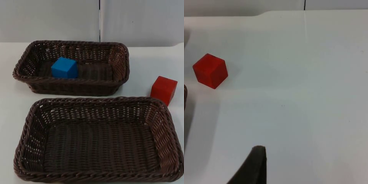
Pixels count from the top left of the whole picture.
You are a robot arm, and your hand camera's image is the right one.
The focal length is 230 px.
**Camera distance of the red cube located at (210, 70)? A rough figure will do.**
495 millimetres.

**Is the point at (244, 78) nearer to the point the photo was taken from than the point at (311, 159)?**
No.

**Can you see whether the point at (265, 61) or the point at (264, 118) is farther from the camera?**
The point at (265, 61).

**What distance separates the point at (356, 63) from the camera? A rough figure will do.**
570 millimetres.

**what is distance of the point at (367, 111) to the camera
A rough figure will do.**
473 millimetres.

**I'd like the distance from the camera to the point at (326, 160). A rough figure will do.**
405 millimetres.

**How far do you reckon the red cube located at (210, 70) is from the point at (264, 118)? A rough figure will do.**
155 millimetres.

